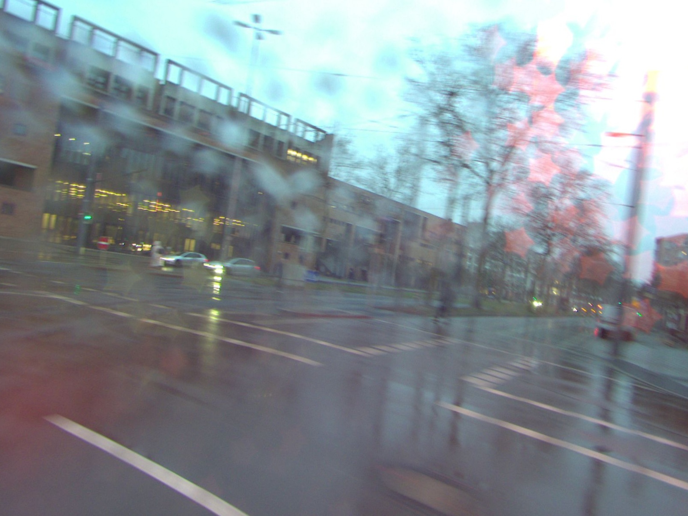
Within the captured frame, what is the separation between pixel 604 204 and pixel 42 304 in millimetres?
47880

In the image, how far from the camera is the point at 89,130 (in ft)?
130

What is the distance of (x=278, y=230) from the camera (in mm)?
55205

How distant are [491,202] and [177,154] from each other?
3068 cm

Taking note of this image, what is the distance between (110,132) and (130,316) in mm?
37773

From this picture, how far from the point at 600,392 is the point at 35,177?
44.5 meters

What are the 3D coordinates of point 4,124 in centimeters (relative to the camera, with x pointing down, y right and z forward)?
(-1064, -2821, 3618)

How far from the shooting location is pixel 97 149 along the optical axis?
1339 inches

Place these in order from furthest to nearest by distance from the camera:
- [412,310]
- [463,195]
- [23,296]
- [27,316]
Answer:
[463,195]
[412,310]
[23,296]
[27,316]

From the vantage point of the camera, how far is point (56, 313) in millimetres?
8135

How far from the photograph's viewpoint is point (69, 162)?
39367 mm

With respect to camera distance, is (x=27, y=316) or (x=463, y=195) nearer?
(x=27, y=316)

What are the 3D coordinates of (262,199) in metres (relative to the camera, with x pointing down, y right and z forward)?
(-3.56, -5.14, 27.00)

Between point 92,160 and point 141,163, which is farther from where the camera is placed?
point 141,163

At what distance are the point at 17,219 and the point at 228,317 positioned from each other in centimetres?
3693

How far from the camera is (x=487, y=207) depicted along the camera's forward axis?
2978cm

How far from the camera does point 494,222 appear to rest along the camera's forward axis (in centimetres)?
2809

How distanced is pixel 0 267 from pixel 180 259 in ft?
72.9

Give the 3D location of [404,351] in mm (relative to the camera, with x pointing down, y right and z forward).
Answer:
(2002, 1351, 9293)

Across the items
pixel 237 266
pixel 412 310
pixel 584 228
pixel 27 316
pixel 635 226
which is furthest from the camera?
pixel 584 228

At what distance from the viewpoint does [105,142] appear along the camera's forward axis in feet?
132

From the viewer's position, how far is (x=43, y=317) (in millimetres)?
7714

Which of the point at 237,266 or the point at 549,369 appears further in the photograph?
the point at 237,266
